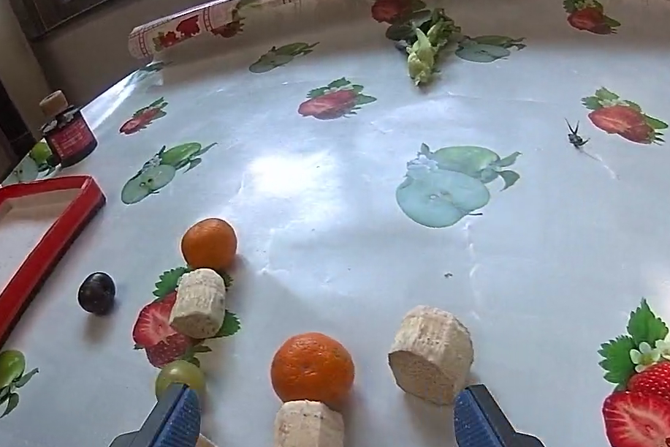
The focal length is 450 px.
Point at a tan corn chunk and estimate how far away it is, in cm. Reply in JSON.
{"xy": [432, 355], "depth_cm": 17.2}
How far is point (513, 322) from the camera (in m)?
0.20
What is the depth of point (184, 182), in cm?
37.1
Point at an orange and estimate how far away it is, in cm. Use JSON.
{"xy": [310, 364], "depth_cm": 18.4}
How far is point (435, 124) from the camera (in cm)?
34.1
